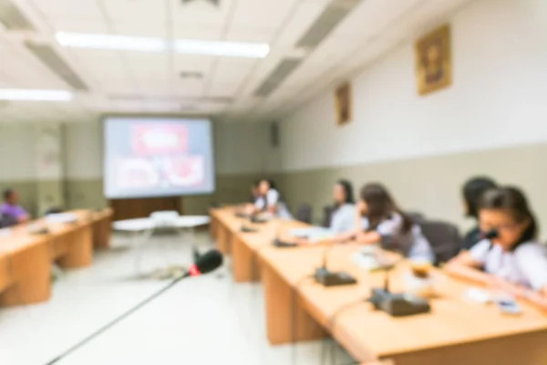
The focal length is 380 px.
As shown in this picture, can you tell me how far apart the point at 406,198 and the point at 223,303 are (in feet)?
7.21

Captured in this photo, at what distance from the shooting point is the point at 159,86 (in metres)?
5.47

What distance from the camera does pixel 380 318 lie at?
4.31 feet

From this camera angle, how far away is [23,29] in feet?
11.0

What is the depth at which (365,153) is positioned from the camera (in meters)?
4.96

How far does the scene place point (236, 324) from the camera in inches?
120

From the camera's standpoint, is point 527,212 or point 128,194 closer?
point 527,212

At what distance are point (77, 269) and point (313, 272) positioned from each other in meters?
4.24

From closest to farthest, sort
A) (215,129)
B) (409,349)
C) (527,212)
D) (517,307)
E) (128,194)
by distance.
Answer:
(409,349) → (517,307) → (527,212) → (128,194) → (215,129)

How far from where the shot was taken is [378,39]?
3.86 meters

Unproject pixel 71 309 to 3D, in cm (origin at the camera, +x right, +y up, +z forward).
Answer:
(-184, -116, 350)

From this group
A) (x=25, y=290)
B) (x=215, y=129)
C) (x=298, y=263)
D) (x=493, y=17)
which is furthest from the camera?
(x=215, y=129)

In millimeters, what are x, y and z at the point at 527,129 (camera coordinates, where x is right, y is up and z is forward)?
(1764, 370, 2670)

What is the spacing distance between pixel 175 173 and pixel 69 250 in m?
2.61

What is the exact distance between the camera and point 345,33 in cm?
366

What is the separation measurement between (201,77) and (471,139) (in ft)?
11.1

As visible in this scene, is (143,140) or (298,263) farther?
(143,140)

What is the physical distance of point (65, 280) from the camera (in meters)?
4.51

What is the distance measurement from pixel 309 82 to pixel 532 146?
3.37 metres

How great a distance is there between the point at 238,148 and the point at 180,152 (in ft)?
6.08

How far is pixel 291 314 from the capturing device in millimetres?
2617

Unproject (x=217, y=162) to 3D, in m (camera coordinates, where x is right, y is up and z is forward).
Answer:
(-1.29, 0.45, 8.88)

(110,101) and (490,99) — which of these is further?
(110,101)
